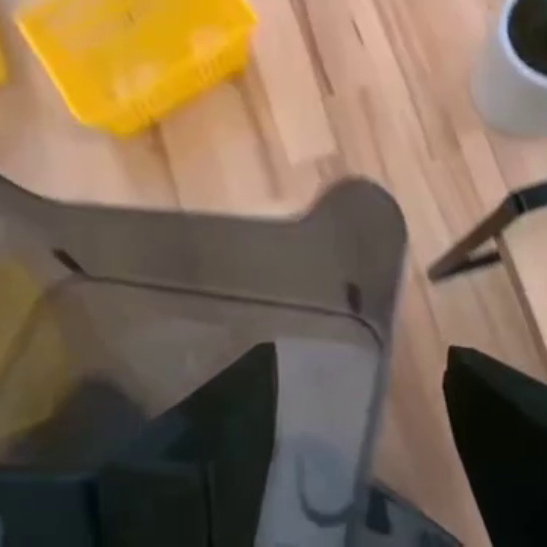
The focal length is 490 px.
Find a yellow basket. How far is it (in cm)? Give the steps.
Position in the image: (132, 53)
Endpoints: (46, 67), (242, 67)
Size in pixels = 242 − 46 = 196 px
Real size ≈ 15.2 cm
Depth = focal length × real size ÷ size in pixels = 490 × 15.2 ÷ 196 = 38.0 cm
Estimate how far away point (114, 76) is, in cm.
41.5
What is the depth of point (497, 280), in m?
0.386
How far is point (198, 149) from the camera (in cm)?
40.7
